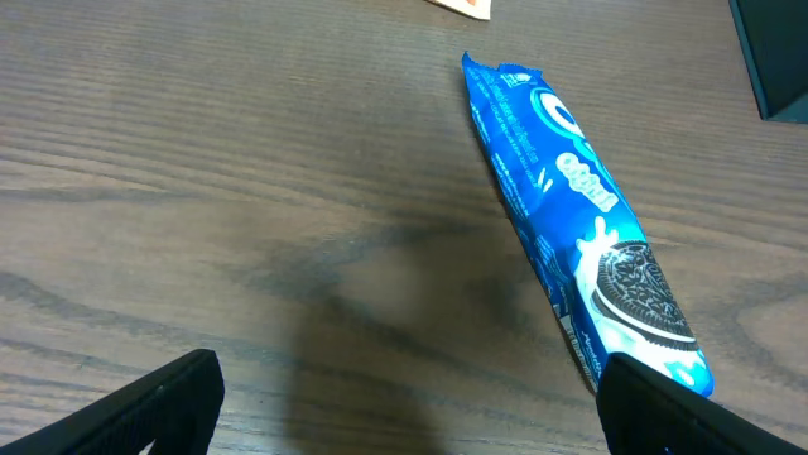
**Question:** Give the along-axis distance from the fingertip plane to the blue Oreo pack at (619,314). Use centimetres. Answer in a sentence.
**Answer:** The axial distance from the jaws to the blue Oreo pack at (619,314) is 5.5 cm.

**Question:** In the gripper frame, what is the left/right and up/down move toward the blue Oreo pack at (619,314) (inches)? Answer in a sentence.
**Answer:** To center the blue Oreo pack at (619,314) on the tool axis, the gripper moves 3.2 in to the right and 1.0 in down.

